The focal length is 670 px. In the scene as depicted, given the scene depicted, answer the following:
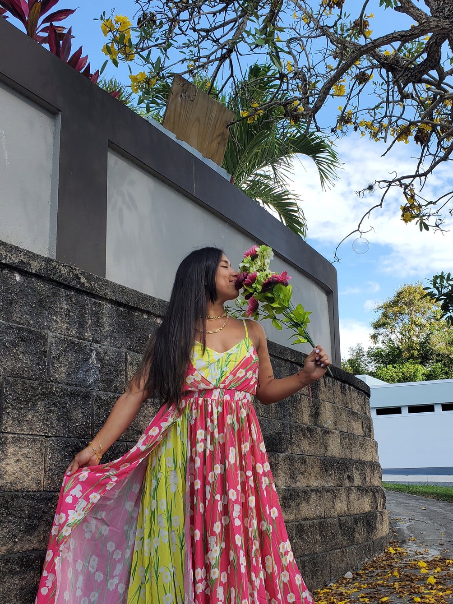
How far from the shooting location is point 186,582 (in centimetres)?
250

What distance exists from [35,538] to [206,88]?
5867 millimetres

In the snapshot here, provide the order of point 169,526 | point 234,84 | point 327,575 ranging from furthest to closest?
point 234,84
point 327,575
point 169,526

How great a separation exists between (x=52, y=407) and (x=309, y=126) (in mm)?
4983

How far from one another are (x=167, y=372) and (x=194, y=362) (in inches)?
4.7

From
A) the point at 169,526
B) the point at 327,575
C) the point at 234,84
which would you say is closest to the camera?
the point at 169,526

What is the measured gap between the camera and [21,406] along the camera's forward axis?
8.39 feet

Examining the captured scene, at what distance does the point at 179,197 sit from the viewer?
4419mm

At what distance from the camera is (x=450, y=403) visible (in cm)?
2411

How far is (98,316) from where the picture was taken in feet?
10.1

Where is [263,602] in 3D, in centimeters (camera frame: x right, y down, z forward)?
(15, 118, 256)

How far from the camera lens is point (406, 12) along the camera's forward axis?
16.9 feet

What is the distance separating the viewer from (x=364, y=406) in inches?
268

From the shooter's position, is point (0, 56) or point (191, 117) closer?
point (0, 56)

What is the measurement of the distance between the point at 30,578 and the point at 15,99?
2104mm

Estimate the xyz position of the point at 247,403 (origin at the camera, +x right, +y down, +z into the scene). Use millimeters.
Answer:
(91, 434, 2823)

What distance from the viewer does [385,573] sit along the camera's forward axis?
5.04m

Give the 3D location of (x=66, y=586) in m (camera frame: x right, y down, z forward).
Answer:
(-0.61, 1.08, 2.50)

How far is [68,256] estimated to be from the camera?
10.8 feet

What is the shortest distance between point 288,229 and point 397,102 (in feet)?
4.65

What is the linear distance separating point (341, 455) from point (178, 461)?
328cm

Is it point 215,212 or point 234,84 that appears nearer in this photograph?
point 215,212

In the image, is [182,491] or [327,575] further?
[327,575]
